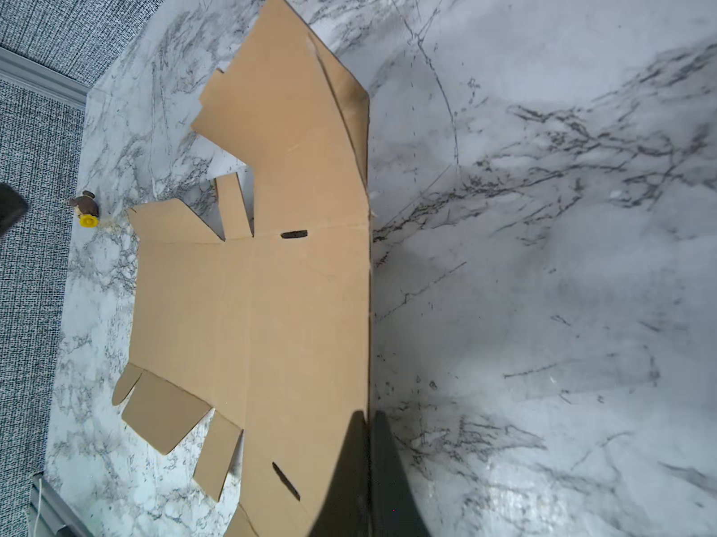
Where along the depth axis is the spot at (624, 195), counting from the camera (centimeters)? 12.3 cm
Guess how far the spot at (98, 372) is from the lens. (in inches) 18.4 in
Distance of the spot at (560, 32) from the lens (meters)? 0.141 m
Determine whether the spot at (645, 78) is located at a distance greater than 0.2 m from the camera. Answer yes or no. No
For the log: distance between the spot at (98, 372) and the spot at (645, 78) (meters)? 0.650 m
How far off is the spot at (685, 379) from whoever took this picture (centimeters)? 11.0 cm
